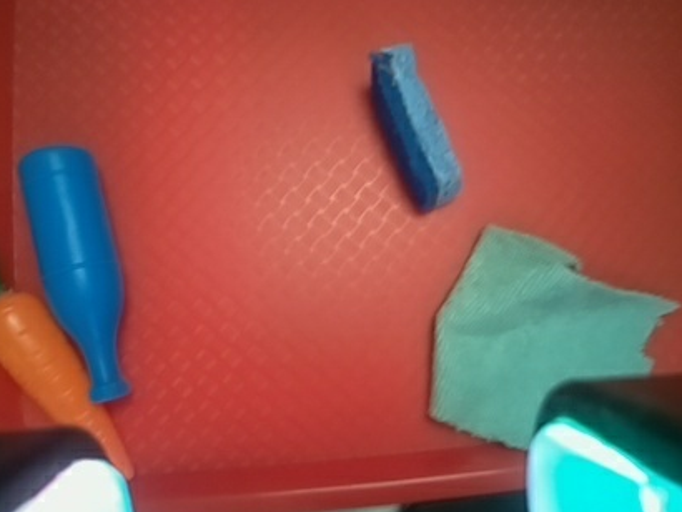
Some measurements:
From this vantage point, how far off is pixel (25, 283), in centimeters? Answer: 23.9 centimeters
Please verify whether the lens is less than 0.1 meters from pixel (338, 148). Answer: No
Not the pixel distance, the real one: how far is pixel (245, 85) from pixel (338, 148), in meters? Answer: 0.053 meters
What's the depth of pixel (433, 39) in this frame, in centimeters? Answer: 27.1 centimeters
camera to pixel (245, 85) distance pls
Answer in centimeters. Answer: 26.0 centimeters
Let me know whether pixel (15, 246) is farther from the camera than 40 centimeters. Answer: No
